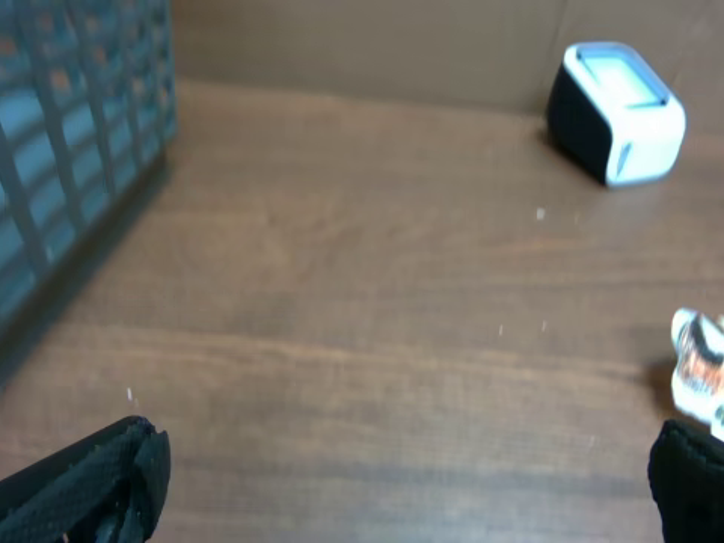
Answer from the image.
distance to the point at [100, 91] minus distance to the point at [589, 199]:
-149 mm
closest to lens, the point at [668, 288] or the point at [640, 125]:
the point at [668, 288]
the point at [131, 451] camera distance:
88 mm
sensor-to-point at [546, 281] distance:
333 mm
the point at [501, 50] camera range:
530 mm
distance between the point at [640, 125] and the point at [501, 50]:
188 mm
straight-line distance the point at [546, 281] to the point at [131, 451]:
299 mm
